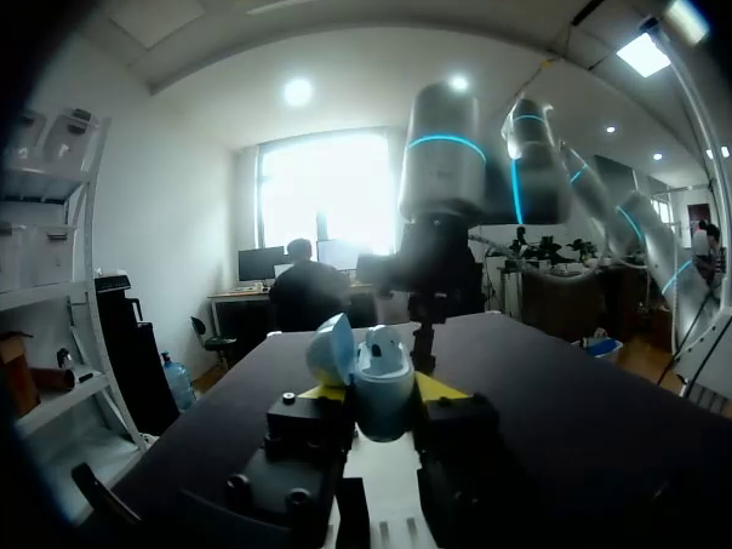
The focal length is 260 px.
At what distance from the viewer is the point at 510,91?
1707 mm

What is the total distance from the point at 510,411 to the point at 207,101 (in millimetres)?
2777

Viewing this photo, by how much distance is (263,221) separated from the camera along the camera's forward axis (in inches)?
110.63

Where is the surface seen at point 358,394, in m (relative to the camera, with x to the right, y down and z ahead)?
(-0.004, 0.050, 0.098)

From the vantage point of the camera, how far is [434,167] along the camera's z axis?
23.2 cm

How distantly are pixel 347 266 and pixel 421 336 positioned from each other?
2.261 metres

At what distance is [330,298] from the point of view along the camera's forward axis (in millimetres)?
1767

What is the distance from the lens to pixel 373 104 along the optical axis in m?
2.184

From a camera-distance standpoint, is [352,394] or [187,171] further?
[187,171]

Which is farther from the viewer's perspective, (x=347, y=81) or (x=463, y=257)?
(x=347, y=81)

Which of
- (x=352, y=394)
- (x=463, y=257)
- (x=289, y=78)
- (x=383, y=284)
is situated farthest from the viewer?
(x=289, y=78)

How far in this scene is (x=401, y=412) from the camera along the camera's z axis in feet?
0.310

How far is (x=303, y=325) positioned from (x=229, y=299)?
2.843 ft

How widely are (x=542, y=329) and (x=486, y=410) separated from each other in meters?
1.997

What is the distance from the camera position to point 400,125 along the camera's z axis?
2603mm

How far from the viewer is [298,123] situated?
7.836 ft

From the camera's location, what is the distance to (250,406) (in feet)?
1.025

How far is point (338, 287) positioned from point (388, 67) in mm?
1875

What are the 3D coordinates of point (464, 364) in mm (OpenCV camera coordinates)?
(168, 154, 396)

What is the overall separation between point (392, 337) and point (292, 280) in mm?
1706

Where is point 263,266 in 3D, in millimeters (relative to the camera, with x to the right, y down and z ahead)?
(-1080, -91, 2539)

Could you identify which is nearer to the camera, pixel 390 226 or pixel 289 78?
pixel 289 78

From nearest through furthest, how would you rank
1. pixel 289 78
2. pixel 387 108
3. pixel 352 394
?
pixel 352 394, pixel 289 78, pixel 387 108
